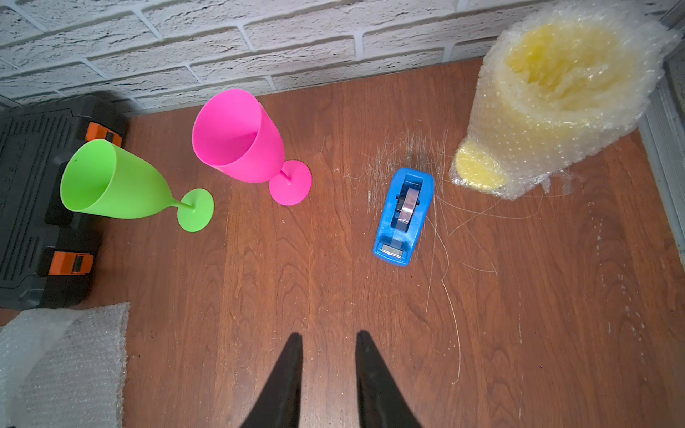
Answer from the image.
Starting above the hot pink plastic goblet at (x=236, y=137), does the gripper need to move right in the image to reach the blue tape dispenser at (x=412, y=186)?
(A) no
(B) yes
(B)
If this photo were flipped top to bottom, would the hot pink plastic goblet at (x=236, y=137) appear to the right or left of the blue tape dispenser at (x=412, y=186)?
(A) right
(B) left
(B)
